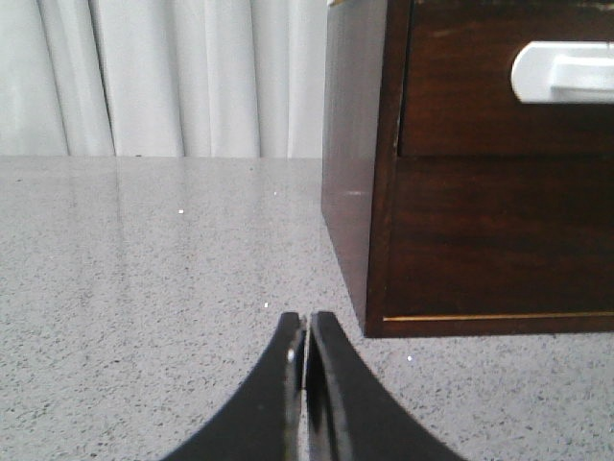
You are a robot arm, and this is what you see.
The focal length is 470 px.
What's the distance from my viewpoint to the spot at (x=372, y=55)? Reply in plain English.
The z-distance from the camera to the spot at (x=372, y=55) is 27.0 centimeters.

I wonder if the spot at (x=371, y=290) is further away from the camera than the spot at (x=428, y=66).
yes

Of the spot at (x=434, y=285) and the spot at (x=223, y=23), which lies nearer to the camera? Reply in plain English.
Of the spot at (x=434, y=285) and the spot at (x=223, y=23), the lower depth value goes to the spot at (x=434, y=285).

Can you measure the spot at (x=194, y=148) to the spot at (x=371, y=290)? Reply in plain English.
The segment joining the spot at (x=194, y=148) and the spot at (x=371, y=290) has a length of 55.6 centimeters.

